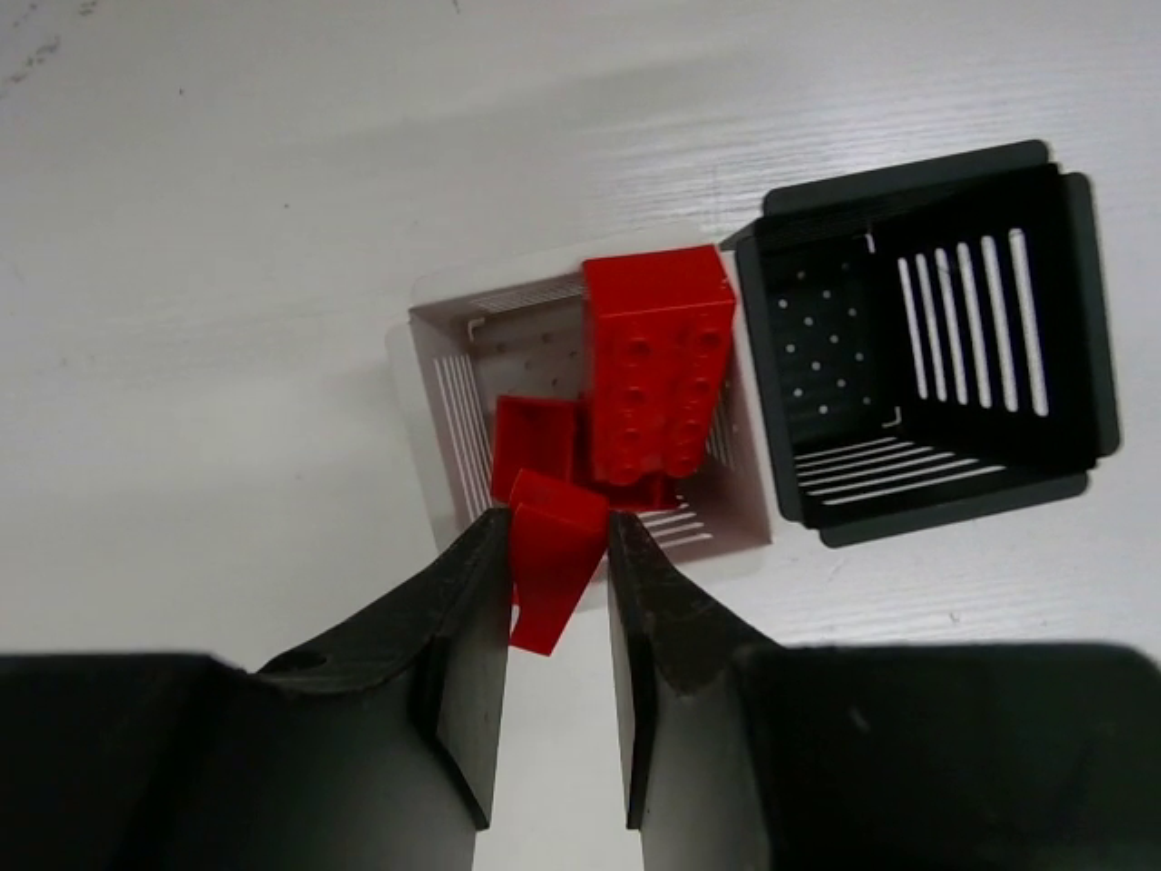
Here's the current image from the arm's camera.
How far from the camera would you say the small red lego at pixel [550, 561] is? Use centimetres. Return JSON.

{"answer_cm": 14.4}

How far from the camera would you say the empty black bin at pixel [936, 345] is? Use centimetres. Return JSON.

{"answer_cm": 23.5}

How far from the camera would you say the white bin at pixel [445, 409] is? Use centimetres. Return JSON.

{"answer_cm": 18.5}

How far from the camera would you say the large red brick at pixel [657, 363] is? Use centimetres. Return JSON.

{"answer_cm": 16.4}

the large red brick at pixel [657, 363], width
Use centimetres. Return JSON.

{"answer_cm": 3.2}

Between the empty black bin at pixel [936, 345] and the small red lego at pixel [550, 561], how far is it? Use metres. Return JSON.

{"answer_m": 0.164}

